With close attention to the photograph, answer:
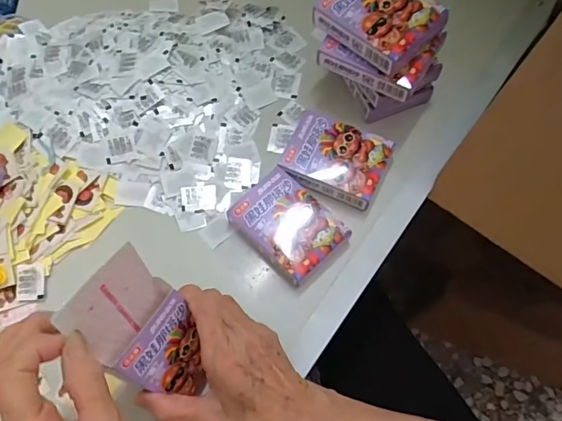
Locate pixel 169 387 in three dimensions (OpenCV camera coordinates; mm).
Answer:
(-84, 132, 324)

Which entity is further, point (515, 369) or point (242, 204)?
point (515, 369)

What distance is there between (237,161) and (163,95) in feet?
0.308

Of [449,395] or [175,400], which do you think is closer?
[175,400]

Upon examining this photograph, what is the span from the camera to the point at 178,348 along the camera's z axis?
0.323 m

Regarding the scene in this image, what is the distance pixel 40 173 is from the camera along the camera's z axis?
420mm

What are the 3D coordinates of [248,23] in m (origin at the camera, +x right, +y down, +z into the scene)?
(-0.036, -0.197, 0.506)

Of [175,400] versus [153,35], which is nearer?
[175,400]

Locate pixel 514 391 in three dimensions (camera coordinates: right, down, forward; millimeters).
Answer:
(489, 384, 954)

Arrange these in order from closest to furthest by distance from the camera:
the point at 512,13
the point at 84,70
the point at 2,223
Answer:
the point at 2,223
the point at 84,70
the point at 512,13

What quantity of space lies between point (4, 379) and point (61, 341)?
36mm

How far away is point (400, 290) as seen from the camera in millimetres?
966

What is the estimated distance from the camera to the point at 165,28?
479 millimetres

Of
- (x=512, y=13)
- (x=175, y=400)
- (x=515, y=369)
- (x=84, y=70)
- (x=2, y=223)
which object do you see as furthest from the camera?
(x=515, y=369)

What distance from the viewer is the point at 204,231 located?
0.418 metres

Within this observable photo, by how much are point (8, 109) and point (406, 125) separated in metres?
0.396

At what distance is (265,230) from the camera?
396 millimetres

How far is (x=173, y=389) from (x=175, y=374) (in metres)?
0.013

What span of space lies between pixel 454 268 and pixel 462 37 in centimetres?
40.1

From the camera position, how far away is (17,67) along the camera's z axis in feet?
1.549

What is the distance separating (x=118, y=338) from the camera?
29.6cm

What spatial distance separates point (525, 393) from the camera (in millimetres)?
950

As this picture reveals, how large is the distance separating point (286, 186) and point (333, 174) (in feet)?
0.141
